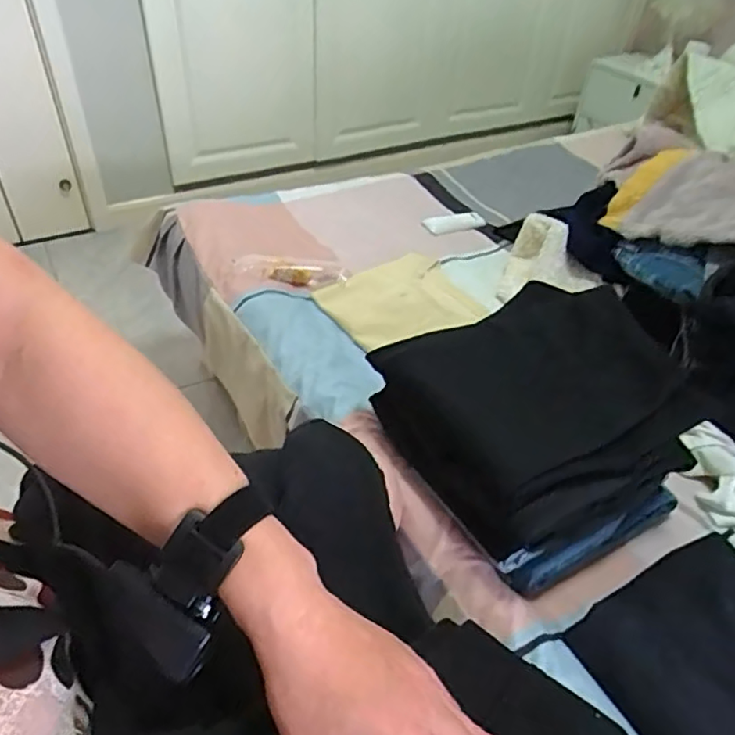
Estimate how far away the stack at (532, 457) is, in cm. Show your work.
Endpoints: (412, 337), (561, 582)
True size ≈ 32.0 cm
Size in the image = √((561 - 412)² + (582 - 337)²) = 287 px
Focal length ≈ 600 px
Distance = focal length · true size / size in the image = 600 · 32.0 / 287 = 66.9 cm
